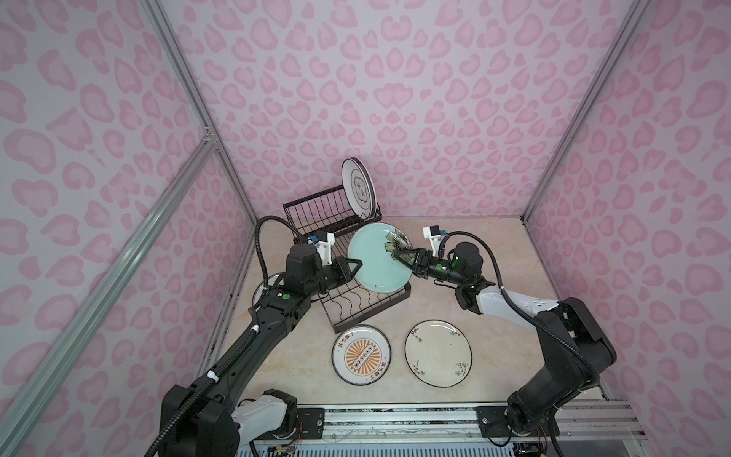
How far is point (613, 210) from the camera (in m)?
0.842
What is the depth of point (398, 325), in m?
0.928
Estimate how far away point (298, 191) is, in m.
1.154
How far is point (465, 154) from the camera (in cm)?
104.1
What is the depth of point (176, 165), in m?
0.808
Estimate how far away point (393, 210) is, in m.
1.237
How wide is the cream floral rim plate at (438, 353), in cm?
19.0
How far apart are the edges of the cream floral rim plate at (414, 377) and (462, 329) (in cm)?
21.2
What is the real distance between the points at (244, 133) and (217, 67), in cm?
20.1
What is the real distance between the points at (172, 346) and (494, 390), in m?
0.913
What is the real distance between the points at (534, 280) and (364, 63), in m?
0.922
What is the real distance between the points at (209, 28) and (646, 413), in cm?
150.8
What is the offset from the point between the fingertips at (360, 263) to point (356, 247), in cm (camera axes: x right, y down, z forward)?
-1.0, -4.3, -0.3
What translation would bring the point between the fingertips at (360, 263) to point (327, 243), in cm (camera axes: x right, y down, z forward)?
-8.1, -5.3, -5.7
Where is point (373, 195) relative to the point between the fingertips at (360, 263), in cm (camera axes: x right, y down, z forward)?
3.5, -19.6, 5.3
